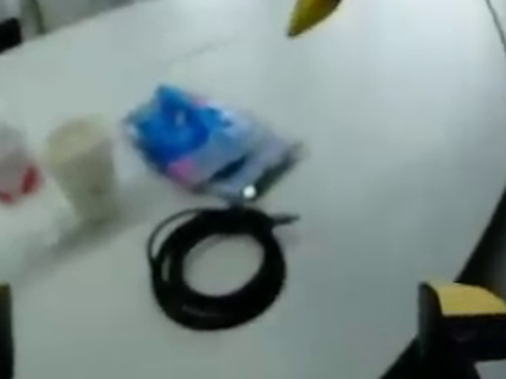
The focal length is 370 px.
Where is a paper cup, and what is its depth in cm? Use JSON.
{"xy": [84, 168], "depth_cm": 30.4}
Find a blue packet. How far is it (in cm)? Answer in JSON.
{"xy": [210, 143], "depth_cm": 35.1}
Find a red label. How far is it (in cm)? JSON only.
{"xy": [28, 180], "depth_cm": 28.2}
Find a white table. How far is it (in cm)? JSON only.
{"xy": [403, 114], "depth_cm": 41.5}
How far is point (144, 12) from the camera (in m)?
1.034
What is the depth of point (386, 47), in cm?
59.6
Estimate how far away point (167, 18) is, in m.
0.943
